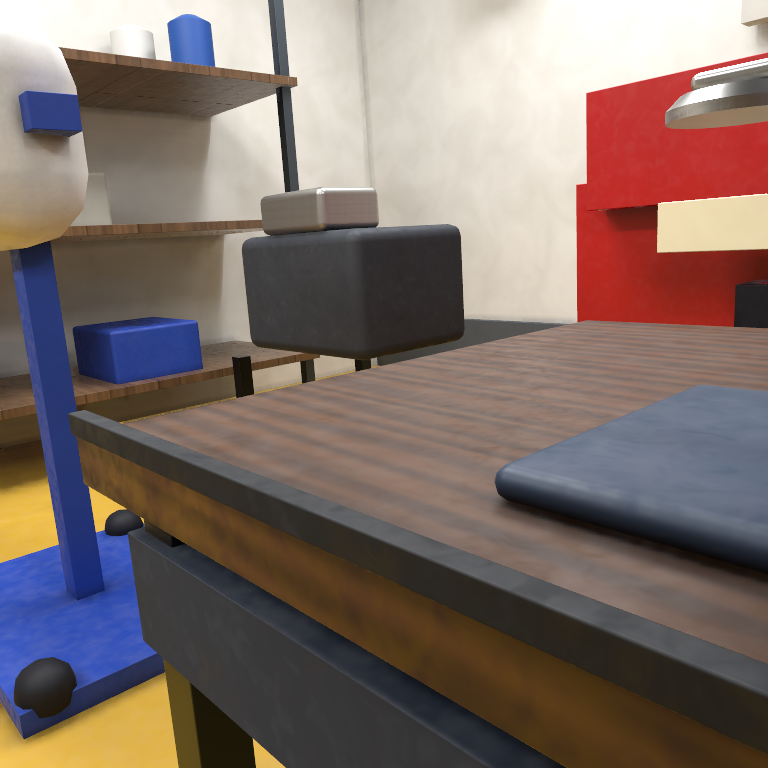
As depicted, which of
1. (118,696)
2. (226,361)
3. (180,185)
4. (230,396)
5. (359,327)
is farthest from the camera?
(230,396)

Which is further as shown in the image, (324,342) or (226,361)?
(226,361)

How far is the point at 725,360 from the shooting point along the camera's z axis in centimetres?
95.9

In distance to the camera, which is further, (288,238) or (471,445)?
(288,238)

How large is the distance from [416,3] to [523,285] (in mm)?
2132

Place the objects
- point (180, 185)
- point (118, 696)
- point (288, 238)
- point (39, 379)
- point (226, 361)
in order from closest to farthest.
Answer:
point (118, 696), point (39, 379), point (288, 238), point (226, 361), point (180, 185)

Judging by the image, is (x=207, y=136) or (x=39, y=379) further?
(x=207, y=136)

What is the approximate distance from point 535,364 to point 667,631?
74.8 centimetres

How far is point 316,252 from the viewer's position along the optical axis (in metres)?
2.607

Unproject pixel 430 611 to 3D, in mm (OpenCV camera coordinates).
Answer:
(26, 125, 384)

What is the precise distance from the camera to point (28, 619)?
1.908m

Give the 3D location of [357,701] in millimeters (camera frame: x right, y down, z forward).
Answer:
(-19, 232, 510)

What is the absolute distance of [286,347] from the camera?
9.454 feet

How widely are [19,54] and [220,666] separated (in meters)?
1.495

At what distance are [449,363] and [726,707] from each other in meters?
0.826

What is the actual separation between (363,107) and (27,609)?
4.517 m

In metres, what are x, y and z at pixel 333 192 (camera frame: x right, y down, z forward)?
(-0.187, -0.710, 2.588)

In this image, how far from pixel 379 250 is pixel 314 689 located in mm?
2105

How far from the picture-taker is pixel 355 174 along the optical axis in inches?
214.12

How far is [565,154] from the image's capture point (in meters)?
4.234

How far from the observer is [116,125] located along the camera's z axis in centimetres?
418.2

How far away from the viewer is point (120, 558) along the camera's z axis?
7.407ft

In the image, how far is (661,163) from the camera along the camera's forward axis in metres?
1.539
